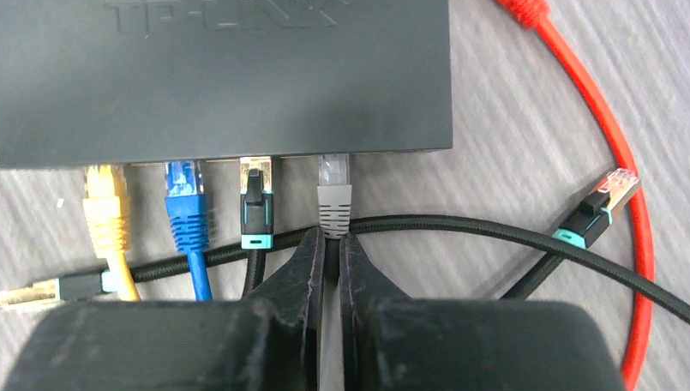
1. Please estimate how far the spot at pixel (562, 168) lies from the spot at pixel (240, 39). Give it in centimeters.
About 14.4 centimeters, straight-line.
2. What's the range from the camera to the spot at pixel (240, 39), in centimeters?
I'd say 12.3 centimeters.
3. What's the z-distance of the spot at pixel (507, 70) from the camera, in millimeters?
The camera is 166 millimeters from the spot at pixel (507, 70).
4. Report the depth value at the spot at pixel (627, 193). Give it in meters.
0.159 meters.
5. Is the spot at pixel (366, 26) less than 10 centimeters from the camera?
Nope.
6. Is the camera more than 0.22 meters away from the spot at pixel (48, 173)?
Nope.
